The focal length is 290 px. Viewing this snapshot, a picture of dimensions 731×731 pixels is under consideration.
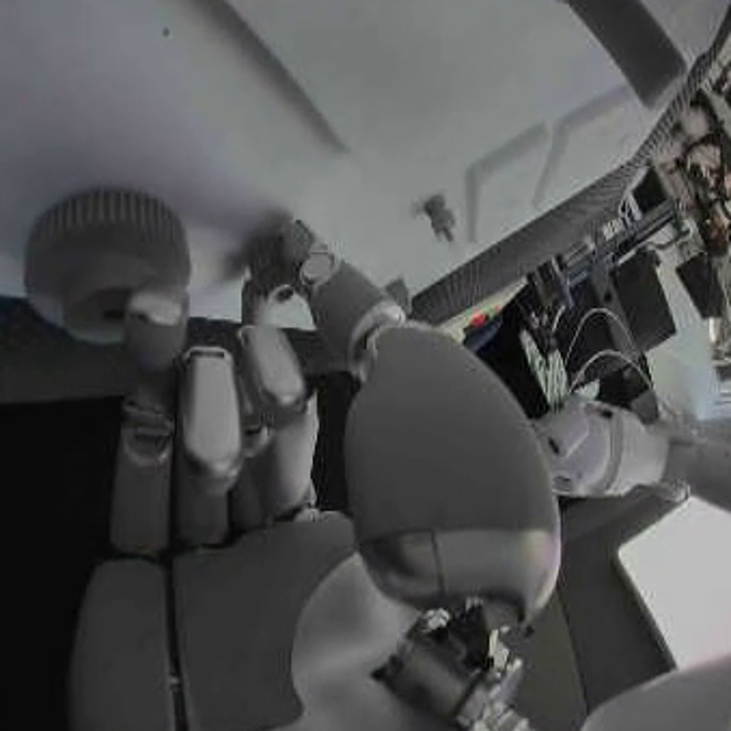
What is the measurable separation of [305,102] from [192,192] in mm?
43

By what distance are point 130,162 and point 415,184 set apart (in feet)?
0.395

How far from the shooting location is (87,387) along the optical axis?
0.143m

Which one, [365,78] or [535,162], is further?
[535,162]

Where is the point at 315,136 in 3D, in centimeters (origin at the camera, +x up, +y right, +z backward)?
(6.0, -1.4, -8.2)

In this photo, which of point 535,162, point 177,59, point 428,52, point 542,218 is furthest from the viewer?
point 542,218

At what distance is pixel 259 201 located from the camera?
0.313 ft

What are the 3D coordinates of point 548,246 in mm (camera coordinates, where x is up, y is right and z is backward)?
(161, 329, -447)

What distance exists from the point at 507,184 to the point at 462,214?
1.46 inches

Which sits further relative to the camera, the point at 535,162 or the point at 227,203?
the point at 535,162

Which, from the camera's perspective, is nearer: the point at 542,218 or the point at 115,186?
the point at 115,186

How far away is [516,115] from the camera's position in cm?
10.7

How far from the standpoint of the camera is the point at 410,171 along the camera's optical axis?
0.120 m

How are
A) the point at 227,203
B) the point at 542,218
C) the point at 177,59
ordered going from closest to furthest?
the point at 177,59
the point at 227,203
the point at 542,218

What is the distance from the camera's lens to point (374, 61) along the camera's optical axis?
0.192 ft

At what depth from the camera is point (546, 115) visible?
113mm

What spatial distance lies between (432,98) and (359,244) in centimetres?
8.9

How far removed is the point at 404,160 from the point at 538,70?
66mm

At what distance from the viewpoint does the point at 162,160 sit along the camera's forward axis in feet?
0.194

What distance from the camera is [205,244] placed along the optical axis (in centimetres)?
10.0

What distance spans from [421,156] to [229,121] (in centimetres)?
8.2

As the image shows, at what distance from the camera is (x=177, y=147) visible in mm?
59

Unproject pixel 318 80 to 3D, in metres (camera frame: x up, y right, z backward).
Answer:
(0.056, -0.010, -0.057)
